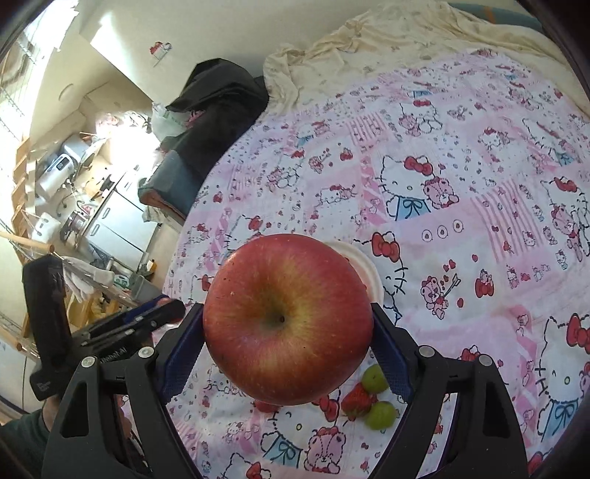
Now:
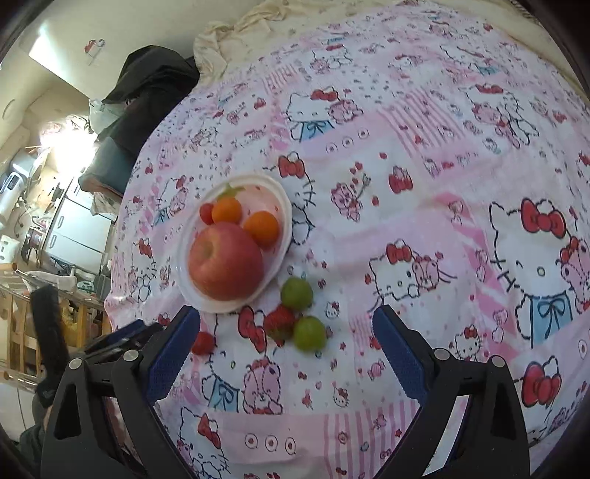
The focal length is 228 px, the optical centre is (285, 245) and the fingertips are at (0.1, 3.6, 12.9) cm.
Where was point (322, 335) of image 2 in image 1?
[393, 418]
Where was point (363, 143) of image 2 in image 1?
[457, 238]
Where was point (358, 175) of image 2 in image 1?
[450, 273]
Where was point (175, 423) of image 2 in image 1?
[221, 463]
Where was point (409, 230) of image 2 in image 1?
[482, 334]
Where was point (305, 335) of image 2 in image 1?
[379, 418]
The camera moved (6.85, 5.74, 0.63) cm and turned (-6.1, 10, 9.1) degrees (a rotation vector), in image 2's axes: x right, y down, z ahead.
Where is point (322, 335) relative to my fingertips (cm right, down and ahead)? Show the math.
Match in image 1: (393, 418)
Lens distortion: too large to triangulate
Depth by eye ~ 18.3 cm
Right of the camera ~ 3.2 cm
Down from the camera ~ 7.8 cm
Offset = (right, down, depth) - fingertips = (3.2, 7.8, 18.3) - (0.1, 3.6, 12.9) = (3.1, 4.2, 5.4) cm
Between the fingers? no
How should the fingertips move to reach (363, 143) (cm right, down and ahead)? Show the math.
Match in image 1: (457, 238)
Lens distortion: too large to triangulate
Depth by eye ~ 23.6 cm
Right of the camera ~ 9.0 cm
Down from the camera ~ -11.8 cm
Offset = (right, down, depth) - fingertips = (9.0, -11.8, 23.6) - (0.1, 3.6, 12.9) = (8.9, -15.4, 10.7) cm
Between the fingers? no
